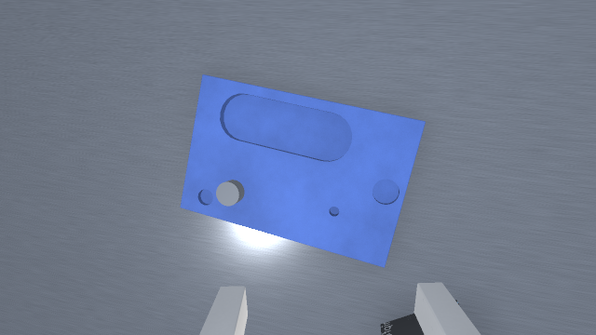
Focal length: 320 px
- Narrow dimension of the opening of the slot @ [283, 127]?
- 45mm
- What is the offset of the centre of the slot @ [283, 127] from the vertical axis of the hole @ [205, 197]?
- 107mm
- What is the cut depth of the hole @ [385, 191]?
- 5mm
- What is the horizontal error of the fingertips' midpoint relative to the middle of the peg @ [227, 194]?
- 115mm
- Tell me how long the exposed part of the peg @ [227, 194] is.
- 14mm
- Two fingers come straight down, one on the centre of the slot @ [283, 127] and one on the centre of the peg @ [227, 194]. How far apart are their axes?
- 81mm
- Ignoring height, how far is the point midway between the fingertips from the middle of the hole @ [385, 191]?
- 31mm
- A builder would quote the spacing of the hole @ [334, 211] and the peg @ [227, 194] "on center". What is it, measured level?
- 101mm
